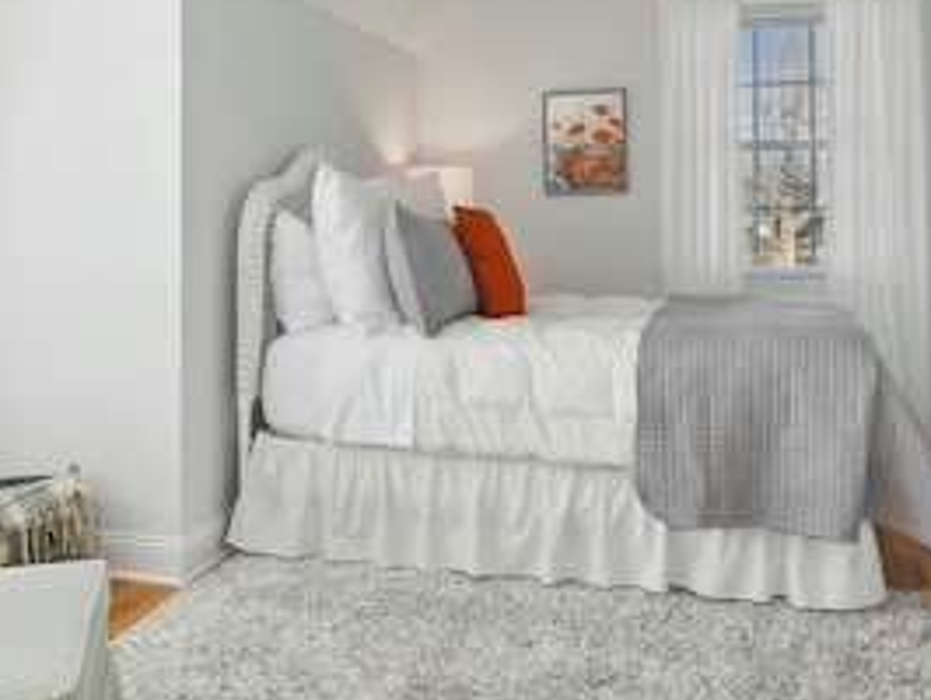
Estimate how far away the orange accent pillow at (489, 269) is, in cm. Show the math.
Opposite edges: (472, 205), (508, 319)
Physical size ≈ 43.1 cm
Size in pixels = √((508 − 472)² + (319 − 205)²) = 120 px
Focal length ≈ 1000 px
Depth = focal length × physical size ÷ size in pixels = 1000 × 43.1 ÷ 120 = 359.2 cm
